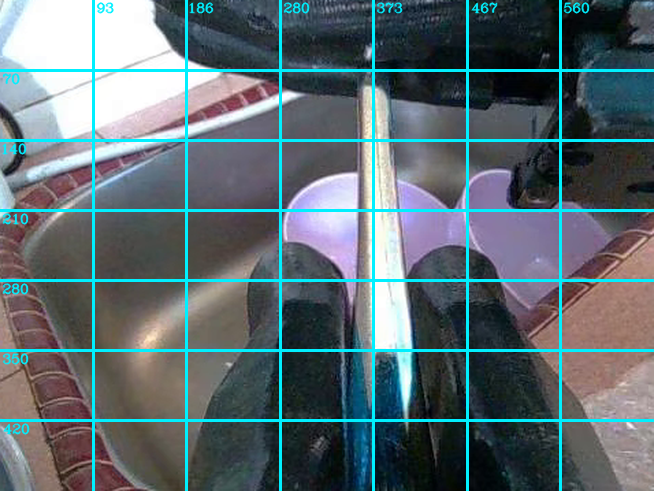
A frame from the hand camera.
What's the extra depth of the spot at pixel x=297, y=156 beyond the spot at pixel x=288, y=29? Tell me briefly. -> Estimated 15.8 inches.
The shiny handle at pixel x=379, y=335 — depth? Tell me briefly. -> Around 3.2 inches.
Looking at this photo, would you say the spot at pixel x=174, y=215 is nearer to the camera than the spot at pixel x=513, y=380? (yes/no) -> no
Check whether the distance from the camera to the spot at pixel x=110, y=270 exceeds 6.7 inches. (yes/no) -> yes
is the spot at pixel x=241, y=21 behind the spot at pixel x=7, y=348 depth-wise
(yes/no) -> no
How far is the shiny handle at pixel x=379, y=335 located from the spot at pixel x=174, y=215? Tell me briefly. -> Close to 15.5 inches.
